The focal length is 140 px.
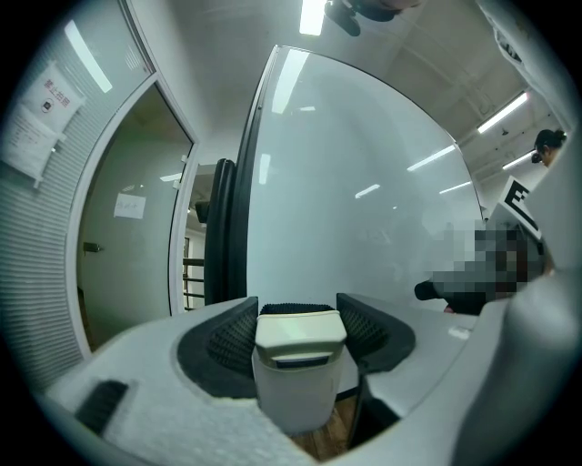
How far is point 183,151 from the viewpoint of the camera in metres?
1.132

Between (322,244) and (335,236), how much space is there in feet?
0.062

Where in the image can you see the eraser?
(298, 365)

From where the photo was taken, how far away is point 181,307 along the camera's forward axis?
1043 millimetres

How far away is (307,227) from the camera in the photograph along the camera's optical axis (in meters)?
0.147

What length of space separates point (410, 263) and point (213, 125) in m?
2.277

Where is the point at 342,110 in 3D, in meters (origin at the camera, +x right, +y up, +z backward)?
(0.092, 0.229, -0.199)

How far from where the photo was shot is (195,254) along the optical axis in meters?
3.665

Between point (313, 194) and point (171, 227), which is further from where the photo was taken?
point (171, 227)

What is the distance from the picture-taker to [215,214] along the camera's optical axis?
4.67 inches

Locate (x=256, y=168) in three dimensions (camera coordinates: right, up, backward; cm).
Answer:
(-4.2, 7.3, -14.6)

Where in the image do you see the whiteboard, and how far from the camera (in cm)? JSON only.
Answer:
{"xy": [364, 199], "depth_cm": 17.1}

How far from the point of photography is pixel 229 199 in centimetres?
12.9

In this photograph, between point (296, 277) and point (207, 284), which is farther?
point (296, 277)

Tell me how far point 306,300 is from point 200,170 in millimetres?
1967

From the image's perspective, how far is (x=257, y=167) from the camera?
0.481 ft

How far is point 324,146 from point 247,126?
10.8cm

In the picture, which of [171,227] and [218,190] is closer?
[218,190]

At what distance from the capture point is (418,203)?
0.665 feet
